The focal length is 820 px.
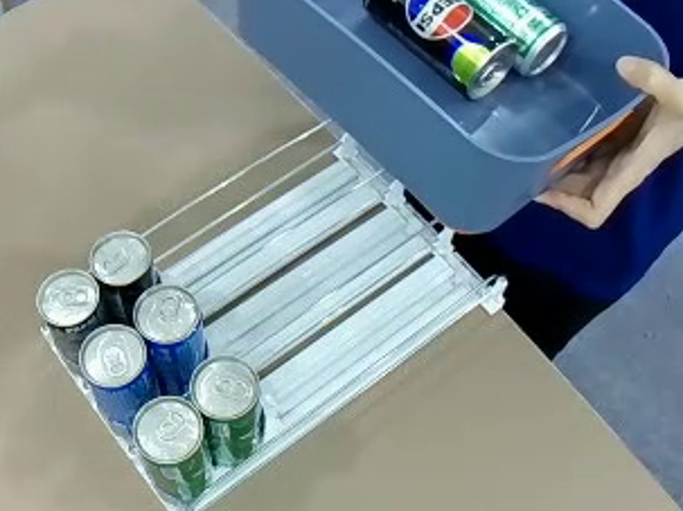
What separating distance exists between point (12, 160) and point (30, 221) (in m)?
0.088

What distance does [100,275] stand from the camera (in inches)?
25.20

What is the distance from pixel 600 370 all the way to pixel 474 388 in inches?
44.36

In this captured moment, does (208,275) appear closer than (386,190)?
Yes

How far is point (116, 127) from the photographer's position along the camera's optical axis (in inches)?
34.45

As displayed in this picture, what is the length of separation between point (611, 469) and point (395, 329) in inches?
9.74

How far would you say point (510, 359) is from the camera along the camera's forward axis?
77.0 cm

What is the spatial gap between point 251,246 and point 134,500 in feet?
0.903

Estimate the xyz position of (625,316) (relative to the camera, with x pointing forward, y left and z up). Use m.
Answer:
(1.843, -0.673, -0.135)

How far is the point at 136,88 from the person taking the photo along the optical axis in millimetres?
905

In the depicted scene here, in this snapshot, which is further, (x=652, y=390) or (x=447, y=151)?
(x=652, y=390)

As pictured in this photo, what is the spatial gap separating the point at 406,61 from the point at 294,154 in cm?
29.5

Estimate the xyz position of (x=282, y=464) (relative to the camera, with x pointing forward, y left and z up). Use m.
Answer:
(0.700, 0.052, -0.185)

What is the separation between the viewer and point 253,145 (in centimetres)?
87.6

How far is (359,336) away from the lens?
0.764m

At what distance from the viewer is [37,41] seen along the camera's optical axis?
93.9 cm

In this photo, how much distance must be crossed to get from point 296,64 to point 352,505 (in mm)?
375

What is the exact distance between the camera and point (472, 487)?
702 millimetres

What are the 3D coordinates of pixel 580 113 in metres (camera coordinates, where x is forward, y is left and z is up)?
(0.591, -0.180, 0.109)

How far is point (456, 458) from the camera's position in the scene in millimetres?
715

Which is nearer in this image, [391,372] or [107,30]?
[391,372]

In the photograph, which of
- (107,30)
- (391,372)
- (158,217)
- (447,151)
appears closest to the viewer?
(447,151)

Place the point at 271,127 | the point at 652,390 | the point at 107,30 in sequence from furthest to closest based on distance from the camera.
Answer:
the point at 652,390 > the point at 107,30 > the point at 271,127
